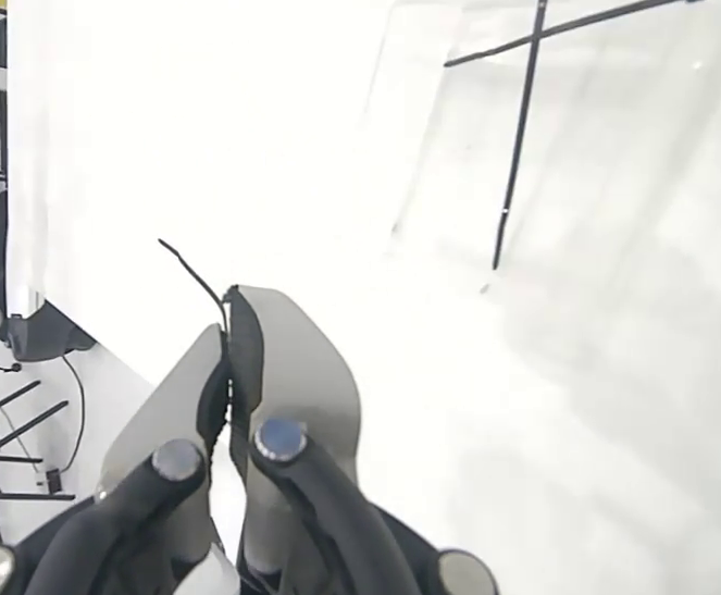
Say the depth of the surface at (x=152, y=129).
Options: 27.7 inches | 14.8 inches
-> 14.8 inches
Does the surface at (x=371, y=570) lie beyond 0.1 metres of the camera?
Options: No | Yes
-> No
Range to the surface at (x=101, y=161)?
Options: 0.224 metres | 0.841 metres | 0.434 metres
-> 0.434 metres
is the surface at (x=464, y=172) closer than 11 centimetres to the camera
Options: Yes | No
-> No
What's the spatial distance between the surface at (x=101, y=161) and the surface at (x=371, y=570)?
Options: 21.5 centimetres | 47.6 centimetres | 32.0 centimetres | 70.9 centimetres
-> 47.6 centimetres
